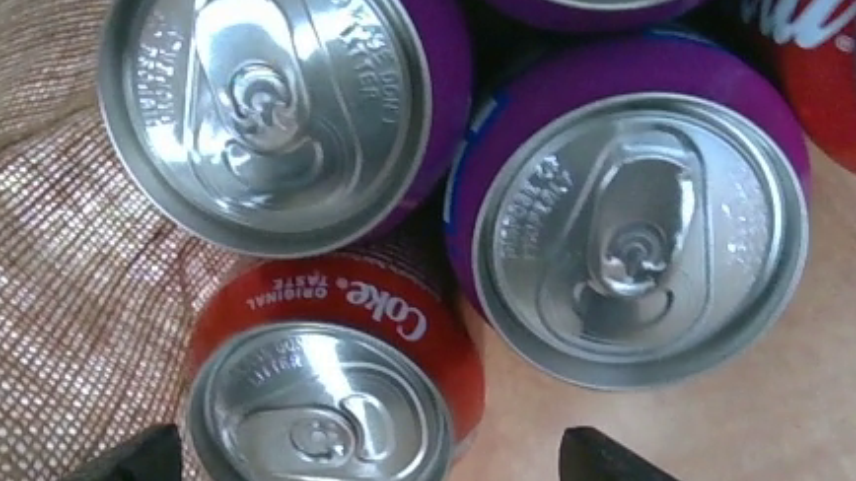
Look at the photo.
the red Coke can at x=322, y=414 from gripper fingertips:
0.4 inches
